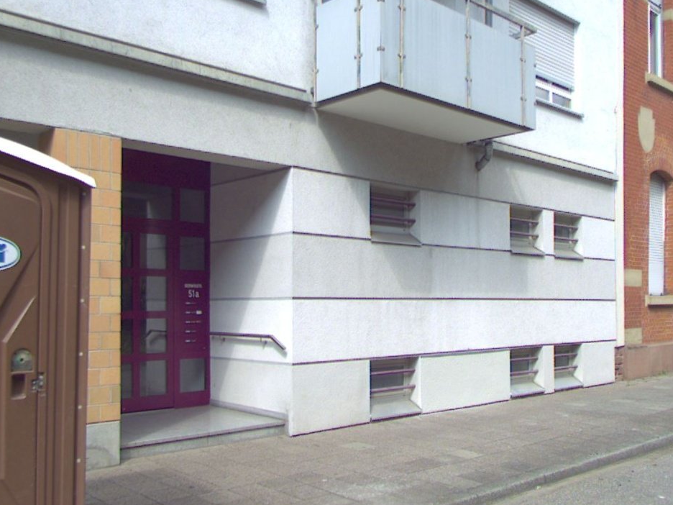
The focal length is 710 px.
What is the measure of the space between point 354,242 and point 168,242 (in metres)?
2.19

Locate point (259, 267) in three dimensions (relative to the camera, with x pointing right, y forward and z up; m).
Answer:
(-0.89, 8.08, -0.17)

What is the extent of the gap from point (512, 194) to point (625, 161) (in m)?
3.67

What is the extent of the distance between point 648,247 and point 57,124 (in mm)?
11338

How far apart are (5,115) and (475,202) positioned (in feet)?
20.8

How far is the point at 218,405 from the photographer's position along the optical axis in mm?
8457

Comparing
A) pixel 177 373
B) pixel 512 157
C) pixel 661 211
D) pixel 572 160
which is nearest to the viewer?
pixel 177 373

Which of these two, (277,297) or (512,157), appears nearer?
(277,297)

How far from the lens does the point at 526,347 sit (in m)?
11.1

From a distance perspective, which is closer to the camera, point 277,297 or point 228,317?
point 277,297

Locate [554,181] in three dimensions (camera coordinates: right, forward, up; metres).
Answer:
(3.43, 11.52, 1.06)

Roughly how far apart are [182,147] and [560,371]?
764 centimetres

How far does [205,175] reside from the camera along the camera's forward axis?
8794 millimetres

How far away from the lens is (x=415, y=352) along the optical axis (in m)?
8.98

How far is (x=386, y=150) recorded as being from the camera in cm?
877

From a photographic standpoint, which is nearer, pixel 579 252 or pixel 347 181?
pixel 347 181

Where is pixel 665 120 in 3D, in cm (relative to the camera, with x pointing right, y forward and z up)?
(638, 1438, 245)

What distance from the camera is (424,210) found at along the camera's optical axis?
9.25m

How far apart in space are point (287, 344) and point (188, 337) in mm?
1502

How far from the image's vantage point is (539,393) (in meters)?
11.0

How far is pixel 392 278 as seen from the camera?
8759mm

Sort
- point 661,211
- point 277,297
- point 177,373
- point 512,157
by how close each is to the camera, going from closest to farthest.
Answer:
point 277,297, point 177,373, point 512,157, point 661,211

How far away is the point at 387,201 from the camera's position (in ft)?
29.7
